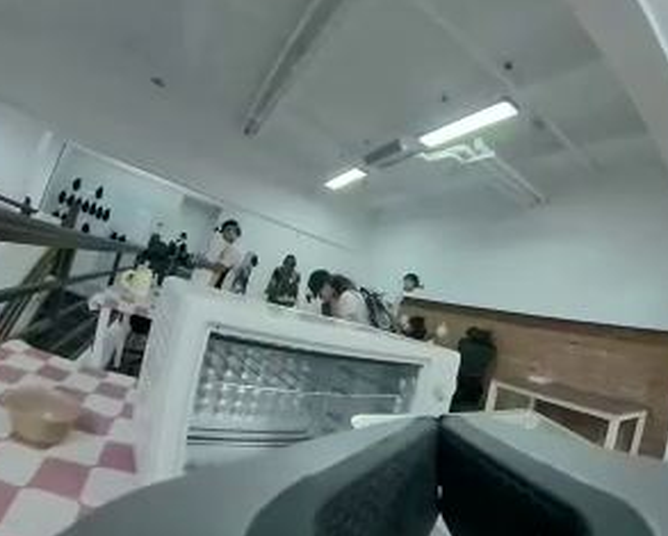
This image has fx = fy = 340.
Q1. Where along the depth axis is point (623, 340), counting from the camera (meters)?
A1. about 2.21 m

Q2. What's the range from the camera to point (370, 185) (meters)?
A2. about 5.56 m

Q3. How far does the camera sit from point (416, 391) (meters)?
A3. about 0.49 m

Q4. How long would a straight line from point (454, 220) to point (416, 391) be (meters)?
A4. about 4.32 m

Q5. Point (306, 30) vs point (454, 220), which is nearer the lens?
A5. point (306, 30)

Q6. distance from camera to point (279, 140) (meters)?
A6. about 5.48 m

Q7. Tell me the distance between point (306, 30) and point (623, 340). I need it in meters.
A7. about 4.08 m

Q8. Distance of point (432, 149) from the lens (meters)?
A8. about 3.26 m

